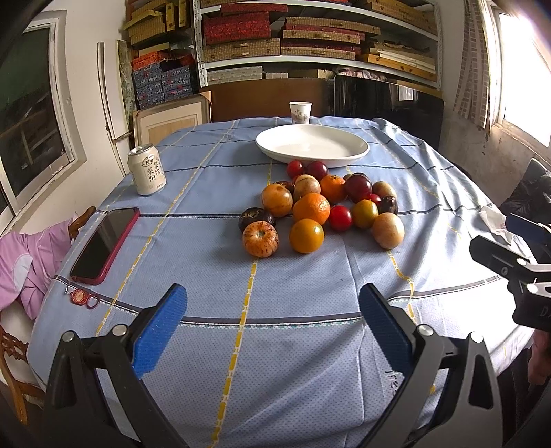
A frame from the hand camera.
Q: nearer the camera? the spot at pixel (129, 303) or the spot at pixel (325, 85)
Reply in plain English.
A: Should be the spot at pixel (129, 303).
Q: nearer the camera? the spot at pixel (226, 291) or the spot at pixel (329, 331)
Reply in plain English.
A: Should be the spot at pixel (329, 331).
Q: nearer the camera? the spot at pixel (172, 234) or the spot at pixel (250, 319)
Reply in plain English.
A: Should be the spot at pixel (250, 319).
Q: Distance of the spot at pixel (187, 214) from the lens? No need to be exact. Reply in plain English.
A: Somewhere near 309 mm.
